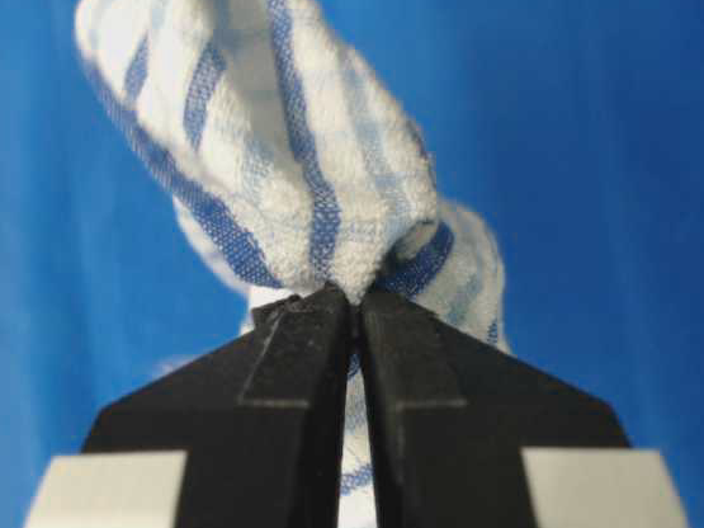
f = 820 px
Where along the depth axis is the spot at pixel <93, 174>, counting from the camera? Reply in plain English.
The camera is 40.2 cm from the spot at pixel <93, 174>.
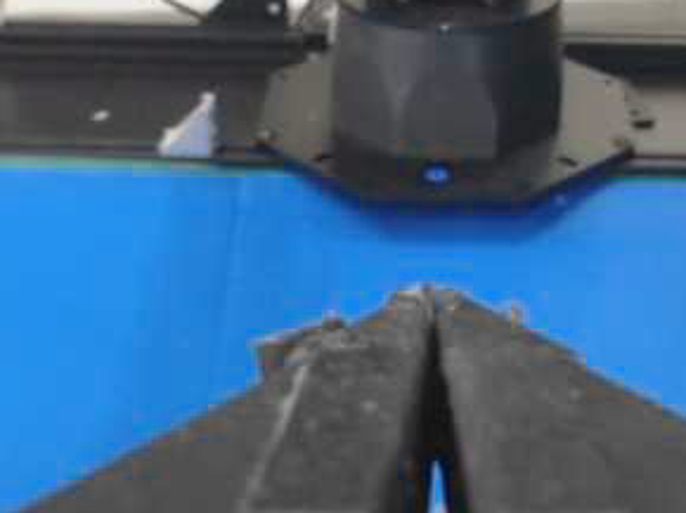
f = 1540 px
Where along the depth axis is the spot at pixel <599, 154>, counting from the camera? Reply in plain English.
The camera is 80.0 cm from the spot at pixel <599, 154>.
